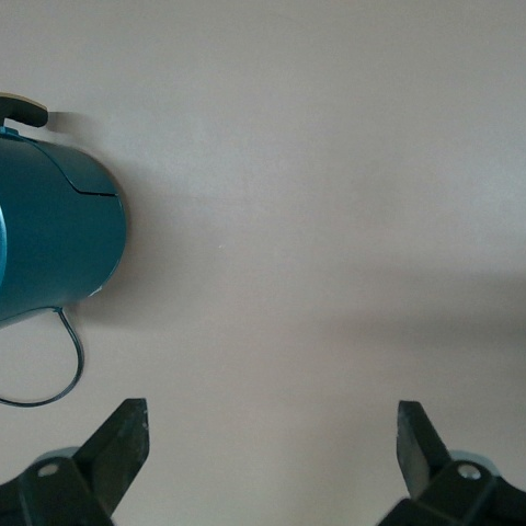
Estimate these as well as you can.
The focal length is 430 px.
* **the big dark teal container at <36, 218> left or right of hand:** Left
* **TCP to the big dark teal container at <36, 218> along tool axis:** 26.1 centimeters
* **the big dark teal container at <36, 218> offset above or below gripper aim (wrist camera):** Up by 8.8 centimeters
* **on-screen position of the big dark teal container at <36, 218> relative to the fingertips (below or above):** Above
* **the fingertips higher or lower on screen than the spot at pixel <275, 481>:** Higher
